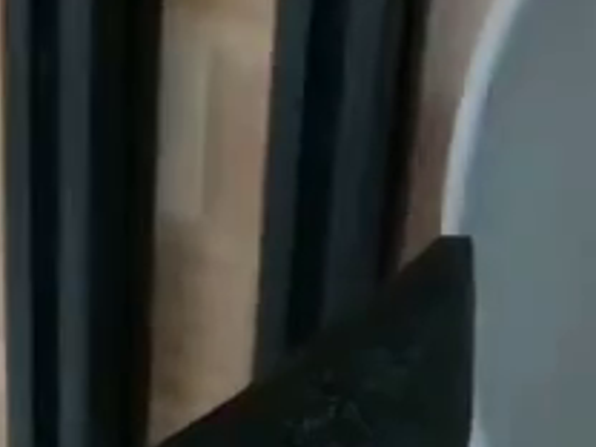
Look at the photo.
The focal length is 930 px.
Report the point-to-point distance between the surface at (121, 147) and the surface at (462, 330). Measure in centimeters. Approx. 13.2 centimeters
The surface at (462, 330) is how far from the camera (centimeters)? Approx. 9.1 centimeters
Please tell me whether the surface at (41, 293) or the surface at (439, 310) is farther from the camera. The surface at (41, 293)
